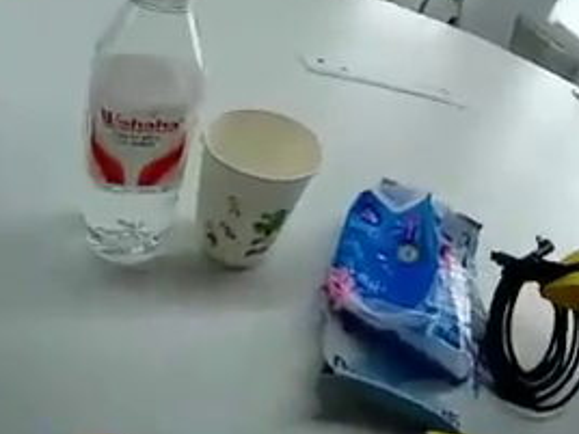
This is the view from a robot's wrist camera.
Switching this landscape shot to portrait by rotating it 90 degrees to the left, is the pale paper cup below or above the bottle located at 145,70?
above
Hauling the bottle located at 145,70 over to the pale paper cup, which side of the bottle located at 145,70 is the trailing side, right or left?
left
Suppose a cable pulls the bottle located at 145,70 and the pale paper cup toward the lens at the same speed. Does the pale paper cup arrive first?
no
